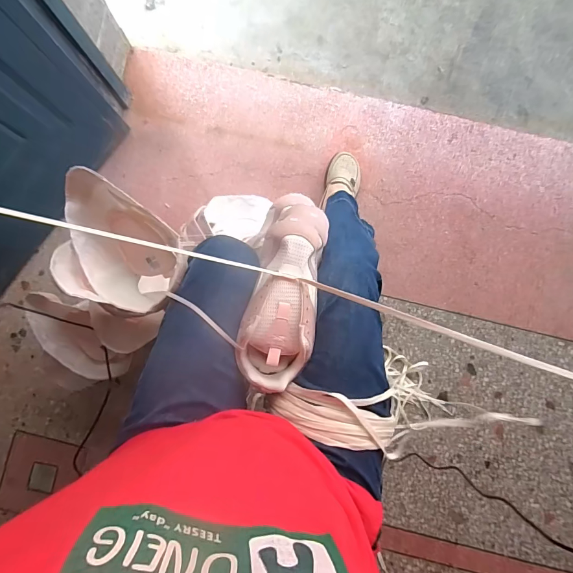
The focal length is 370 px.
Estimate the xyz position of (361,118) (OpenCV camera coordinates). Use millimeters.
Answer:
(202, -453, 994)

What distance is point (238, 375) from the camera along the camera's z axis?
0.52 metres

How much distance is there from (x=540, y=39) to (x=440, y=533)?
57.40 inches

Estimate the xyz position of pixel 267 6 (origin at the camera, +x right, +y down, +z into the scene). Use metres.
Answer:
(-0.056, -0.823, 1.082)

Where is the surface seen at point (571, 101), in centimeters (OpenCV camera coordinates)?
(84.6, -55.0, 109.2)

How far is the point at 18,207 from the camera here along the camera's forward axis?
81.9 centimetres

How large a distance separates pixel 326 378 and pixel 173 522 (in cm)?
27.1

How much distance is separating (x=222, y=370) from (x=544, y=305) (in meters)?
0.89

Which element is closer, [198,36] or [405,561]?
[405,561]

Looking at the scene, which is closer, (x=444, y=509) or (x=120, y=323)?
(x=120, y=323)

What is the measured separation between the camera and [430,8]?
3.651 feet

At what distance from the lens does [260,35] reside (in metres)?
1.07

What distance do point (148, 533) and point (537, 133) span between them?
1272mm

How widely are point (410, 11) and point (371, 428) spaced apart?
1.22 metres

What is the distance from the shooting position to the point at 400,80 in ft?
3.42

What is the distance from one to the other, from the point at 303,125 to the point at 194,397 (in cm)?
79.3

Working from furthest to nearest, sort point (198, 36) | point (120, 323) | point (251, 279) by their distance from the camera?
1. point (198, 36)
2. point (120, 323)
3. point (251, 279)

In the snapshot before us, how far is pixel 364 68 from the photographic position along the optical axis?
3.436ft

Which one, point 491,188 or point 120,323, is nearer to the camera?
point 120,323

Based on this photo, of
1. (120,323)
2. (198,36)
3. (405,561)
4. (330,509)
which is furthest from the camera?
(198,36)

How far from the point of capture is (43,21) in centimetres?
66.5

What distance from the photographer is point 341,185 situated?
2.881 ft

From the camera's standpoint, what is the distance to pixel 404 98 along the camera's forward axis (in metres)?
1.04
